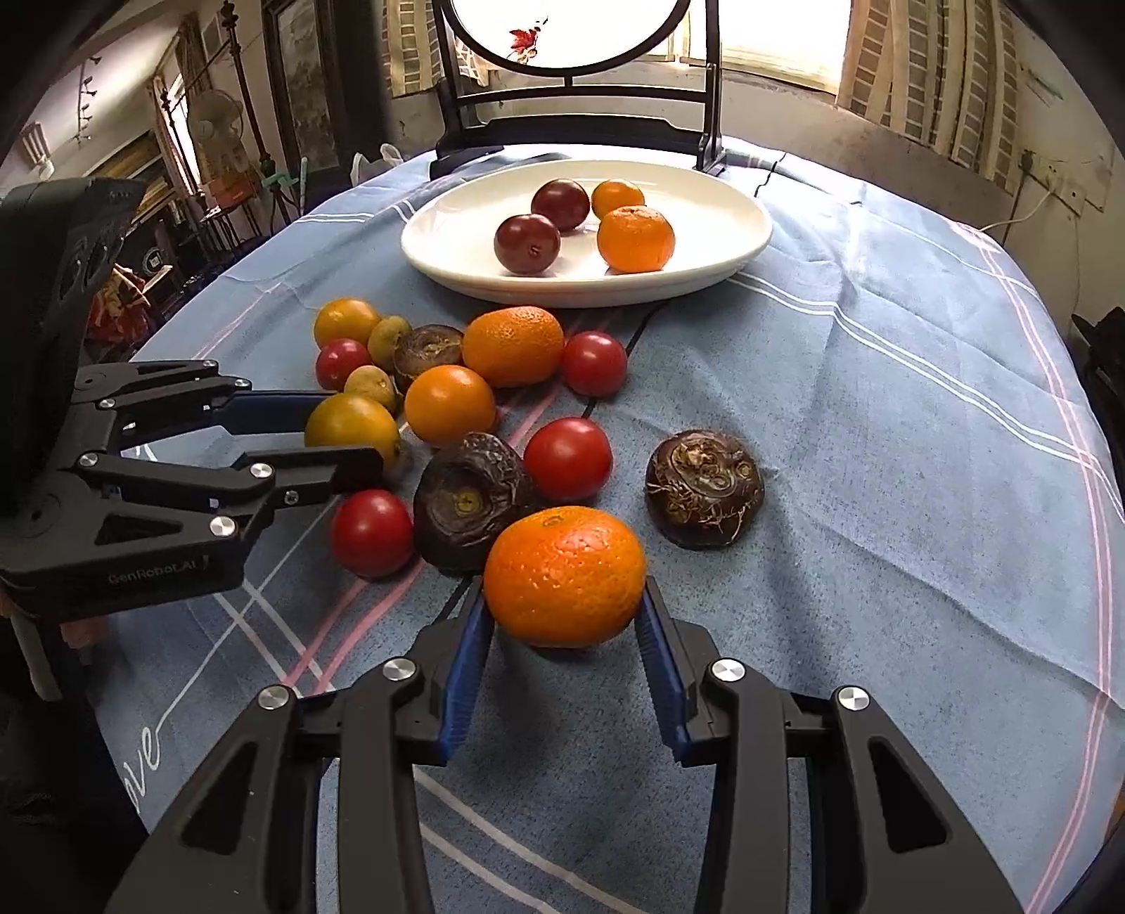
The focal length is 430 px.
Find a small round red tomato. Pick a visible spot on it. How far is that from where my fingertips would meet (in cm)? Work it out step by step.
Where the fingertips would meet: pixel (568, 598), depth ≈ 12.9 cm
Small round red tomato: pixel (568, 458), depth ≈ 14.3 cm
Forward = object depth − fingertip depth = 14.3 − 12.9 = 1.4 cm
Right of the fingertips ≈ 0.0 cm
Down from the fingertips ≈ -4.3 cm
Distance = √(forward² + right² + down²) = √(1.4² + 0.0² + (-4.3)²) = 4.5 cm
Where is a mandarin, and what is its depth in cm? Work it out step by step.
Pixel: (564, 572)
Opposite edges: (483, 576), (645, 576)
Size in the image = 645 − 483 = 162 px
True size ≈ 4.0 cm
Distance from the camera = focal length × true size / size in the image = 430 × 4.0 / 162 = 10.6 cm
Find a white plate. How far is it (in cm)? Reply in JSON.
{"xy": [721, 226], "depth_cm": 26.4}
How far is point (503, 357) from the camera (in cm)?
17.0
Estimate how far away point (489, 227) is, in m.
0.30
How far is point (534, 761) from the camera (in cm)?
10.6
